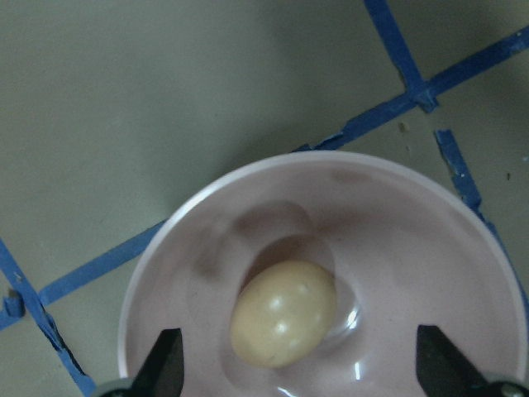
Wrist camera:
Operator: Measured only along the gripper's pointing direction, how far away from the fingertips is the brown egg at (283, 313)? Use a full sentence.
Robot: Moving straight along its axis, the tool tip reaches the level of the brown egg at (283, 313) after 1.4 centimeters.
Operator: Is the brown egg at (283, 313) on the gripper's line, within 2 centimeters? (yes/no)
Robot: Yes.
